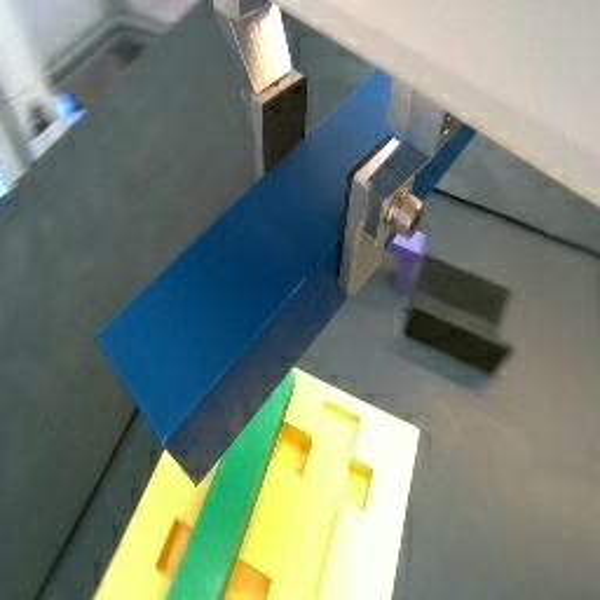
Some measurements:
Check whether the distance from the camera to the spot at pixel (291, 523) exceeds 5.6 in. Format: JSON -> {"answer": true}
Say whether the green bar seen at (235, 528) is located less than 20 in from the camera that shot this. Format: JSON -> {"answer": true}
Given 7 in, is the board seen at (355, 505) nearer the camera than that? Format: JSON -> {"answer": false}
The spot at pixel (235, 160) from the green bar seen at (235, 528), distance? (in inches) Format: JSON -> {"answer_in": 16.1}
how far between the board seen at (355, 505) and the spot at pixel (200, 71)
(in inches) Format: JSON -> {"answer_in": 18.9}
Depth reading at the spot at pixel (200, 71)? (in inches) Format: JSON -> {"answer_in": 21.0}
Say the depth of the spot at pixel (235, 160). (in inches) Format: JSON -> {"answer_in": 22.5}
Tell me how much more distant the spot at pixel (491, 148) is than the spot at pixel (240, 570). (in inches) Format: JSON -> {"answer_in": 9.5}
